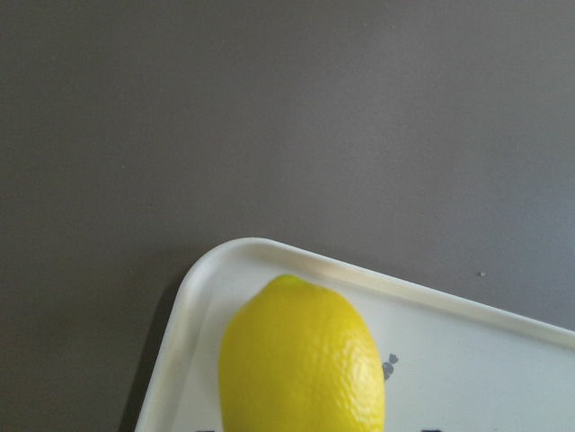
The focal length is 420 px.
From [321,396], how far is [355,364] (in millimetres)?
16

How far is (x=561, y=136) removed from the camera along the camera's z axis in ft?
0.878

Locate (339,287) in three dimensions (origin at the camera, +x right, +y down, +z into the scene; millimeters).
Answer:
(26, 35, 212)

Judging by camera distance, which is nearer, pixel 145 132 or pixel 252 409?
pixel 252 409

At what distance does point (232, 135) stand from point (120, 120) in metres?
0.052

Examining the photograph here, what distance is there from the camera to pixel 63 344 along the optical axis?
0.177m

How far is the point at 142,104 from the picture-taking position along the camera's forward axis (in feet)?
0.652

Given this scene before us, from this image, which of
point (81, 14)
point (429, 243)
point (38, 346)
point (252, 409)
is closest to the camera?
point (252, 409)

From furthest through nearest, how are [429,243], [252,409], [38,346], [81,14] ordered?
[429,243], [81,14], [38,346], [252,409]

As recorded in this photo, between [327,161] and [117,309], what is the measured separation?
0.409ft

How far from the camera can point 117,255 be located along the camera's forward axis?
18.8cm

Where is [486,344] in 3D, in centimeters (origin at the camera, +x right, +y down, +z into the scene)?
(10.9, 6.9, 23.0)

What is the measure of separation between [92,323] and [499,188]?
231mm

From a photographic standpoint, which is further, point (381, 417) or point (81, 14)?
point (81, 14)

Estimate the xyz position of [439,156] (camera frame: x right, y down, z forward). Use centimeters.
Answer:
(8.7, -3.6, 24.0)

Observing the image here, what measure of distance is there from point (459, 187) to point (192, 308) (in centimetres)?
16.2

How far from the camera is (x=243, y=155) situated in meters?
0.209

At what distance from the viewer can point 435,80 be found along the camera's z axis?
246mm

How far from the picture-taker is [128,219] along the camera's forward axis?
19.1cm

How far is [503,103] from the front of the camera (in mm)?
258

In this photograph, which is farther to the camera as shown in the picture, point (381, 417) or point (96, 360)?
point (96, 360)

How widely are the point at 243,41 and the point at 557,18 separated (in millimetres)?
219

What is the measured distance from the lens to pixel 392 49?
0.241 m
